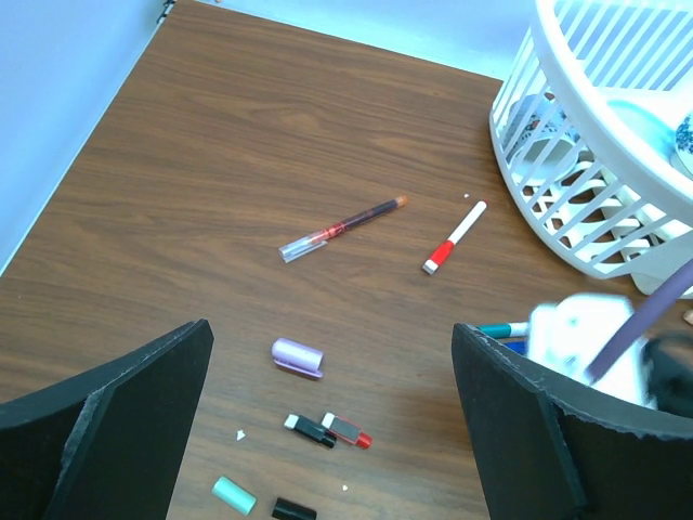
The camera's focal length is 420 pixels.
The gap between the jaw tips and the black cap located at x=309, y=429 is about 19.7 centimetres.
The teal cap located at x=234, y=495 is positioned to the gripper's left.
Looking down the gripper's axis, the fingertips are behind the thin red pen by 21.6 centimetres.
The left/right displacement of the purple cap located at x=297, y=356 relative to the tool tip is 3.5 centimetres to the left.
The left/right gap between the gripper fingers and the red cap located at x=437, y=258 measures 9.0 centimetres to the right.
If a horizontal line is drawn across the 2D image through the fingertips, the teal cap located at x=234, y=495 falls below it.
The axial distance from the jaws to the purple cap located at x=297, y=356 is 8.5 centimetres.
